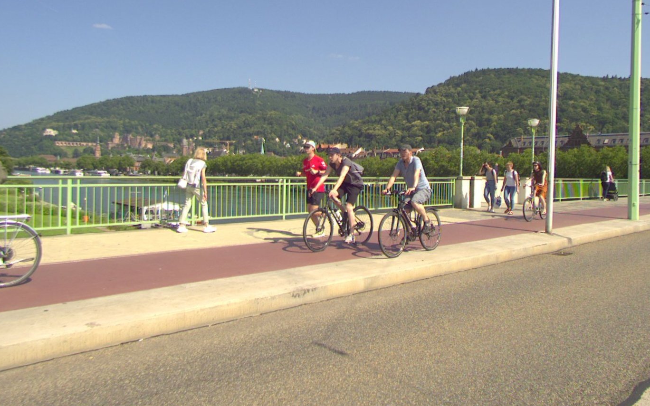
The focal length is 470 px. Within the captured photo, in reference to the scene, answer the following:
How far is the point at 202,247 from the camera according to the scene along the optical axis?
7.81 metres

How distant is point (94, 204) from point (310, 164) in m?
4.17

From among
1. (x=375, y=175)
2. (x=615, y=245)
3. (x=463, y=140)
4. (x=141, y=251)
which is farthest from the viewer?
(x=463, y=140)

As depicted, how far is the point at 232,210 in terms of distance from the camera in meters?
10.8

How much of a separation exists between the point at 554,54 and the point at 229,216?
8308mm

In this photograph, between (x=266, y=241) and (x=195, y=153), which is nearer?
(x=266, y=241)

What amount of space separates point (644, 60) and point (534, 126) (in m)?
5.57

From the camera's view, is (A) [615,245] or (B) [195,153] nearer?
(B) [195,153]

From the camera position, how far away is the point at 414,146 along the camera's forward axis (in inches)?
308

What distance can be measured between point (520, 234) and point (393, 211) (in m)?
4.28

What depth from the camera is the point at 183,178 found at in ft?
30.7

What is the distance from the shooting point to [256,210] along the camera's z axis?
1129 cm

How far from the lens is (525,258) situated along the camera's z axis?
8.88 m

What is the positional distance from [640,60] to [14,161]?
55.1 feet

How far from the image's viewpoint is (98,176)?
888cm

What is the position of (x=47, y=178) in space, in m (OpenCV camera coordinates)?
(-4.97, -0.43, 8.33)

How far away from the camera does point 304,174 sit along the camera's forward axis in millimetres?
9380

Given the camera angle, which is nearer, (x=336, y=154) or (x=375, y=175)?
(x=336, y=154)

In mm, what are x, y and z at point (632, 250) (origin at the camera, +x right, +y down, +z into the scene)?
(6363, 929, 9972)

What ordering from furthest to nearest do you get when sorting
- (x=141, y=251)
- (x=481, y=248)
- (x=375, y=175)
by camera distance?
(x=375, y=175), (x=481, y=248), (x=141, y=251)

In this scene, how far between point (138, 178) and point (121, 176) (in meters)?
0.34

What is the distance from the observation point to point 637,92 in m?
14.8

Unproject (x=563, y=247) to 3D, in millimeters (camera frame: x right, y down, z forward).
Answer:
(5033, 886, 10137)
